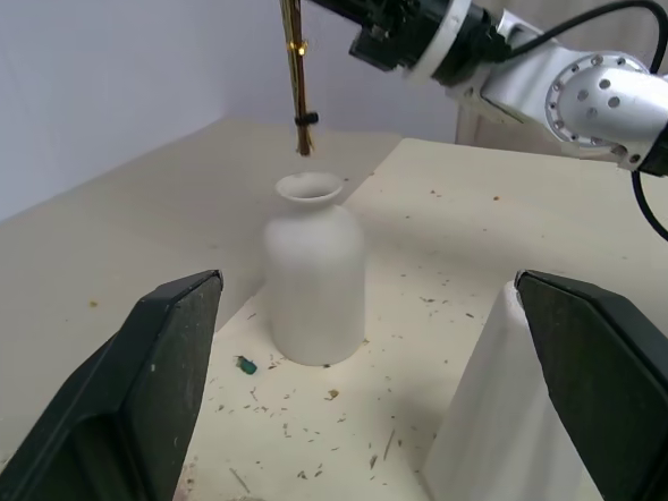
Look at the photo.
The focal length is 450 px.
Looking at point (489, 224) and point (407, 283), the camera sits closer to point (407, 283).
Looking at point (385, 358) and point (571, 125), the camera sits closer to point (571, 125).
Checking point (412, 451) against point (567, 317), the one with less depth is point (567, 317).
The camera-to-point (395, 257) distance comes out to 47.7cm.
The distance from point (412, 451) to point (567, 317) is 23.5cm.
